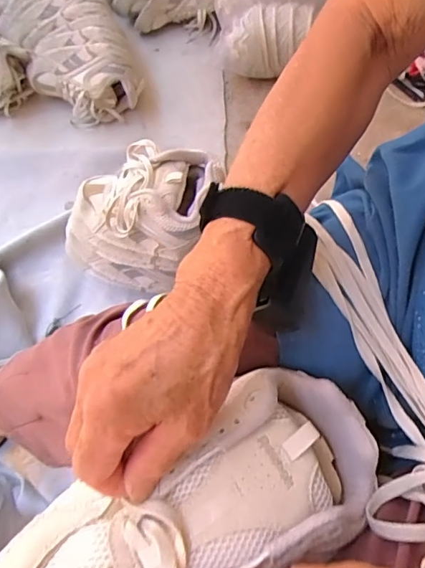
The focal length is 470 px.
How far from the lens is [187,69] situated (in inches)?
40.45

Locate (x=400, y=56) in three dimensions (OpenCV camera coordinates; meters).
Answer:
(0.122, -0.146, 0.280)

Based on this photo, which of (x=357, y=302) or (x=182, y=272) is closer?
(x=182, y=272)

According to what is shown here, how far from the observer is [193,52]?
1.052 m

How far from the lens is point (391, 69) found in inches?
11.37

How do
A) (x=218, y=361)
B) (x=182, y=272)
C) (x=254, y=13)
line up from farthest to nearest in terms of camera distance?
(x=254, y=13) → (x=182, y=272) → (x=218, y=361)

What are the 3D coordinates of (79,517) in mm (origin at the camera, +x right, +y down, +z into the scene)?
(-73, 129, 284)

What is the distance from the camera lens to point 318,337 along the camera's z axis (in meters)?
0.336

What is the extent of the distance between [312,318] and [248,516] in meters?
0.130

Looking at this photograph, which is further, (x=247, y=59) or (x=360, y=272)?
(x=247, y=59)

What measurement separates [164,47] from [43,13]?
0.264 meters

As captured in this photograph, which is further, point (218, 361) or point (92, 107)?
point (92, 107)

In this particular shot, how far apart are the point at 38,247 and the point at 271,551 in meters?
0.669

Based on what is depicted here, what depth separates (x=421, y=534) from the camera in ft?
0.876

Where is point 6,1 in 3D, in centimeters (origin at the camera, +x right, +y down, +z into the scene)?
(-48.4, -66.5, 106.4)

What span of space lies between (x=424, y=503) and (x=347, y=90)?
25.1cm

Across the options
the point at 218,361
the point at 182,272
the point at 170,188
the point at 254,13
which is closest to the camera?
the point at 218,361

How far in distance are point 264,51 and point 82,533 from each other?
860 millimetres

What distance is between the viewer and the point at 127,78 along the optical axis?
877 millimetres

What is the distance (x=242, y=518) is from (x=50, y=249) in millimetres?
647

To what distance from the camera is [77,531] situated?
0.906 ft

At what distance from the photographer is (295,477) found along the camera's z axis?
0.899 ft

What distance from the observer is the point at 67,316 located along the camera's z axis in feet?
2.485
